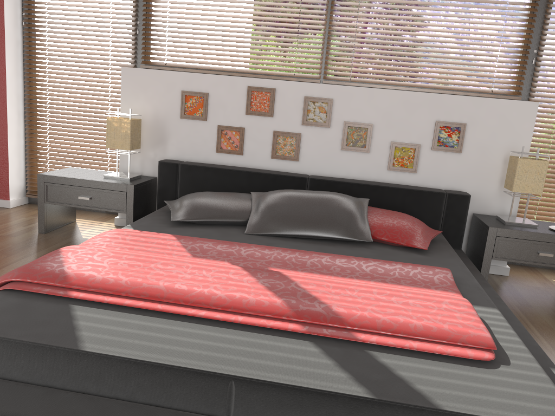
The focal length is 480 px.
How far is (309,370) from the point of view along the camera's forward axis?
1359 mm

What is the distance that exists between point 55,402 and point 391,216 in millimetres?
2043

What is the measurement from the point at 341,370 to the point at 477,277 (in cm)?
162

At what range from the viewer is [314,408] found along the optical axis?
1.27 meters

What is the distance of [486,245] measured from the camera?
2.94 m

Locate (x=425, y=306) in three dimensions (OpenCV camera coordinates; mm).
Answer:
(545, 361, 1766)

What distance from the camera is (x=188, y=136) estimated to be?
354cm

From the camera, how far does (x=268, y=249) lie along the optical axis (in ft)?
7.56

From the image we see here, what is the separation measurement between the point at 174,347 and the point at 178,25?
299 cm

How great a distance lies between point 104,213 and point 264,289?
2.72 meters

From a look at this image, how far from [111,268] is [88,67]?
2559 millimetres

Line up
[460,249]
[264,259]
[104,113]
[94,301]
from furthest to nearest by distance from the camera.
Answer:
[104,113] → [460,249] → [264,259] → [94,301]

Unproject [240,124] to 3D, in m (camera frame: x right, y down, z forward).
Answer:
(-0.27, -0.60, 3.47)

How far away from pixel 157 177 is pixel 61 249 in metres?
1.65

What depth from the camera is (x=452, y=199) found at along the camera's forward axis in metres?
3.17

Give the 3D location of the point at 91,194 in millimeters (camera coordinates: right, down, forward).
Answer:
(-1267, -94, 3270)

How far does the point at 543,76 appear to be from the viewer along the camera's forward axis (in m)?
3.36

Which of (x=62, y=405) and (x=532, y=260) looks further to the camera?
(x=532, y=260)

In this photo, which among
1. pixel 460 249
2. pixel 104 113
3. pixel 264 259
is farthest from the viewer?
pixel 104 113

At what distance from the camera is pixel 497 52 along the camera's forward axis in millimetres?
3436

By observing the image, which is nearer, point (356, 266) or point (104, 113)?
point (356, 266)

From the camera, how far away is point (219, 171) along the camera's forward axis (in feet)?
11.0
